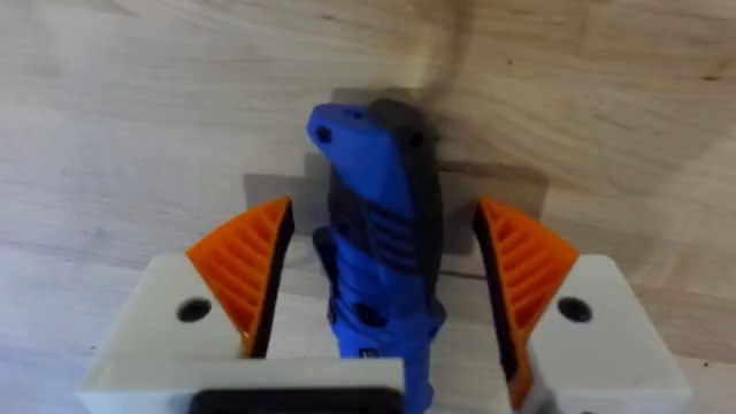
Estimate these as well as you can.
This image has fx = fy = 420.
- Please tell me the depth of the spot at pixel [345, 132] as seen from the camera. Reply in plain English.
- Approximately 0.189 meters.
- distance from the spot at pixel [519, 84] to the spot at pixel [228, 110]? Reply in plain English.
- About 0.135 meters, straight-line.
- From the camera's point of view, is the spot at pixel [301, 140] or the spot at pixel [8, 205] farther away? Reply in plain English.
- Farther: the spot at pixel [8, 205]
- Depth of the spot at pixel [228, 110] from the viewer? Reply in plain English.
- Maybe 0.202 meters.
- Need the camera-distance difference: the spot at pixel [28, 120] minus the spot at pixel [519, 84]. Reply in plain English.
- Close to 0.028 meters.
